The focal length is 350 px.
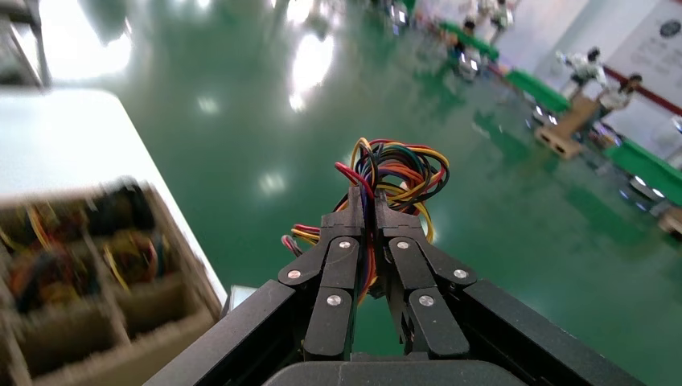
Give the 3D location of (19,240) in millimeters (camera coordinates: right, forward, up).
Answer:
(-407, 436, -55)

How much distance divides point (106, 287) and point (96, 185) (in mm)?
466

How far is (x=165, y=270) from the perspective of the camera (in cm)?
48.0

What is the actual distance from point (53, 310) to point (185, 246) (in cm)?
15.7

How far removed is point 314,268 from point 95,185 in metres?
0.880

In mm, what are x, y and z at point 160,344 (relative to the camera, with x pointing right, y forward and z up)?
(-206, 392, -166)

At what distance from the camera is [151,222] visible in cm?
53.2

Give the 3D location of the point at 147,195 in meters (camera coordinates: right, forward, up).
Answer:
(-0.301, 0.535, 0.002)

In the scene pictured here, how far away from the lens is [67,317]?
397 mm

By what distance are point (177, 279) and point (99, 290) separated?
90 millimetres

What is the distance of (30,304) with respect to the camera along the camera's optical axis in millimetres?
392

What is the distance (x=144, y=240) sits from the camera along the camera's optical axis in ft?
1.632

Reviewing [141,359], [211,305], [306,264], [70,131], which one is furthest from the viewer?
[70,131]

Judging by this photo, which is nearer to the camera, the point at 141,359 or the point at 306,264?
the point at 306,264

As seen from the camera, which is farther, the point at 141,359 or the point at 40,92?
the point at 40,92

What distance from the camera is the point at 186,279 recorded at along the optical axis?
0.486 m

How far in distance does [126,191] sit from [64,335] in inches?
7.76

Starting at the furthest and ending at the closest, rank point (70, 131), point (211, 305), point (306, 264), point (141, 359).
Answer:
1. point (70, 131)
2. point (211, 305)
3. point (141, 359)
4. point (306, 264)

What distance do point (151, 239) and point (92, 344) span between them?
0.146 m

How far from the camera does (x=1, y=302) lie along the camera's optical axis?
385 mm

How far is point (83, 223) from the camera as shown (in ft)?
1.560

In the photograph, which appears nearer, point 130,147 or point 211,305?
point 211,305

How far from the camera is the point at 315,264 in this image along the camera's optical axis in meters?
0.107
